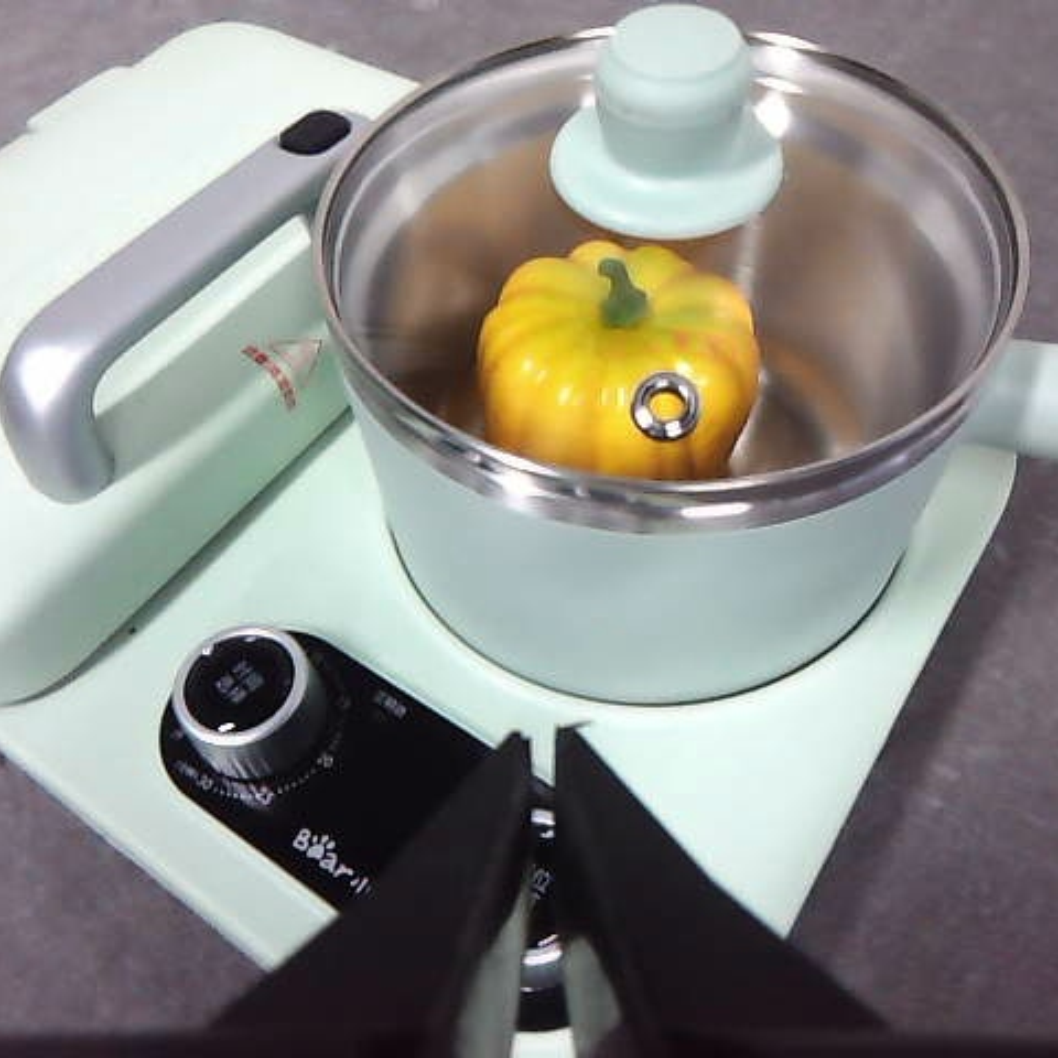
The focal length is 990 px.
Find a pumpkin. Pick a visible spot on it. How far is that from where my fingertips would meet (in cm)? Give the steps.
Where the fingertips would meet: pixel (545, 764), depth ≈ 12.3 cm
Pumpkin: pixel (613, 364), depth ≈ 25.5 cm
Forward = object depth - fingertip depth = 25.5 - 12.3 = 13.2 cm
Right of the fingertips ≈ 1.9 cm
Down from the fingertips ≈ -7.1 cm
Total distance = √(forward² + right² + down²) = √(13.2² + 1.9² + (-7.1)²) = 15.1 cm
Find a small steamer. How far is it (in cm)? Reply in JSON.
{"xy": [675, 554], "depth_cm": 20.1}
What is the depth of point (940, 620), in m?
0.270
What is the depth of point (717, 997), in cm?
7.0
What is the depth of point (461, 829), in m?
0.095
